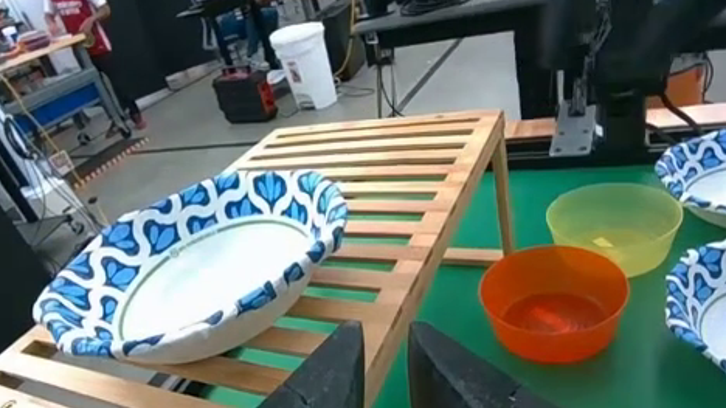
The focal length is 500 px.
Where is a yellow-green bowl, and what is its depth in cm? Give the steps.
Location: (616, 219)
Opposite edges: (562, 195), (671, 245)
Size in pixels = sqrt((671 - 562)^2 + (245 - 195)^2) = 120 px
Actual size: about 11.8 cm
Distance = focal length * actual size / size in pixels = 500 * 11.8 / 120 = 49.2 cm
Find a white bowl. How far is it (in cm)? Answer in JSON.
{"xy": [182, 283], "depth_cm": 32.2}
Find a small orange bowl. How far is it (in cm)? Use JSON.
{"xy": [554, 289], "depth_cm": 47.7}
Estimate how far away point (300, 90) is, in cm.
367.8
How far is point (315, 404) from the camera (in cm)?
6.9
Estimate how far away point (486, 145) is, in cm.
40.2
